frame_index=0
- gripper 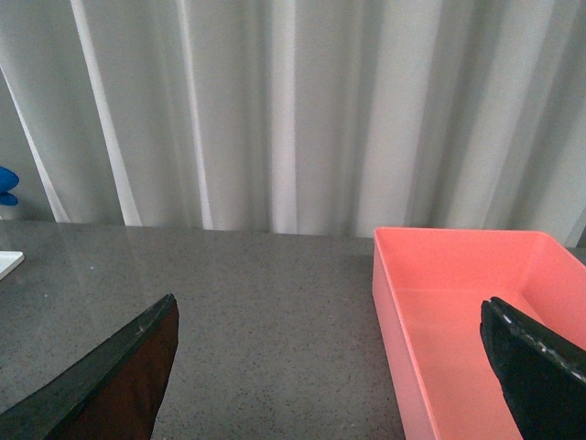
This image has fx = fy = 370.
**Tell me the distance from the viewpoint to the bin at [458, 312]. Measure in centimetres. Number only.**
51.1

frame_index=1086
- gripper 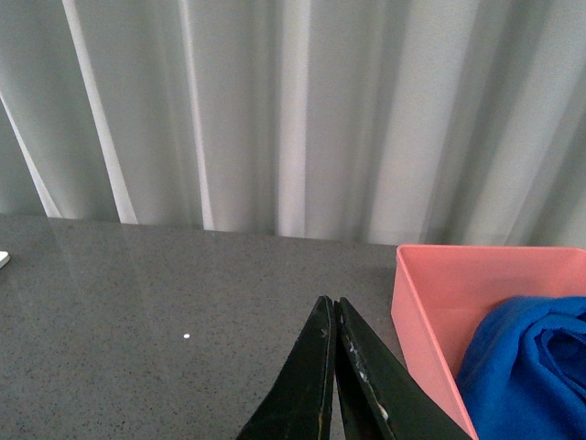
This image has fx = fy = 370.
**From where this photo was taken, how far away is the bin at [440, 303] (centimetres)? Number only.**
50.3

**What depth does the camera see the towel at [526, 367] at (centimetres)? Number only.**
34.0

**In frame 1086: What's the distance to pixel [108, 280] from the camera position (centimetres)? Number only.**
54.2

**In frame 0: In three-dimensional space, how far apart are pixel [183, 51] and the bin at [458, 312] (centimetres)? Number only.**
56.4

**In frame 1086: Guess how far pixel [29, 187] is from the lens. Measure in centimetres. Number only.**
66.3

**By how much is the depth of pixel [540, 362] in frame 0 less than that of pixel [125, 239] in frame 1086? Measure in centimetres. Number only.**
55.7

